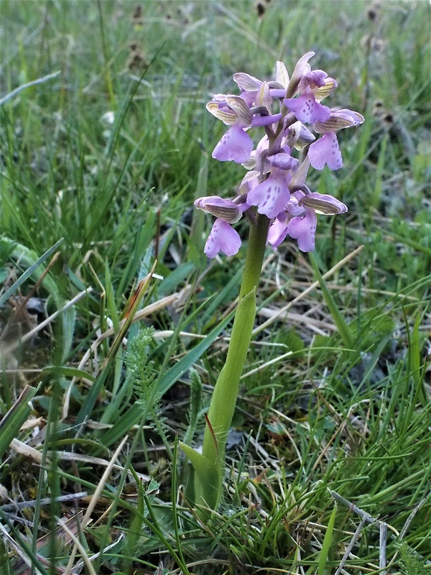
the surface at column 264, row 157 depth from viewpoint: 23 cm
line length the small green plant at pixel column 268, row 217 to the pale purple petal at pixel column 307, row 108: 3 cm
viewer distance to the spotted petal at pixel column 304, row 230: 24 cm
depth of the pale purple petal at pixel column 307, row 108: 22 cm
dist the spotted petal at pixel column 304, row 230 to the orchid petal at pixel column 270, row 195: 2 cm
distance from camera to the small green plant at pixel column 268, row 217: 23 cm
